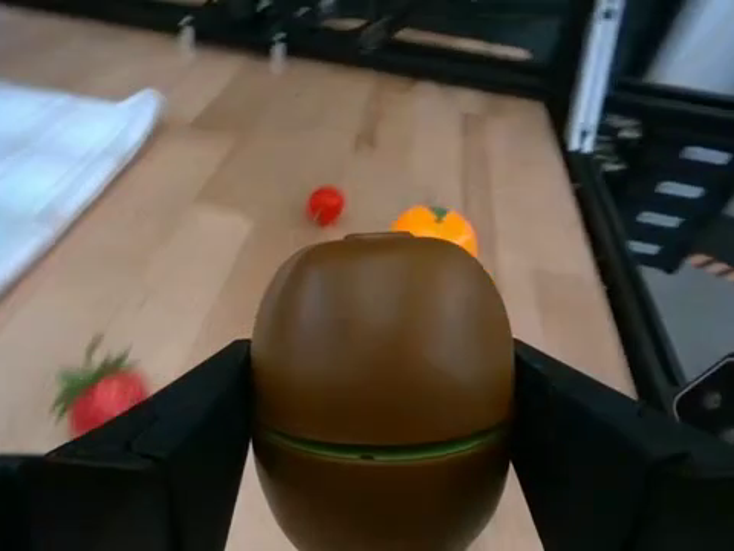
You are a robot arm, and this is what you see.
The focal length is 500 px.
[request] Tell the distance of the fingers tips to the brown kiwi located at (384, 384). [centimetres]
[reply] 3.2 centimetres
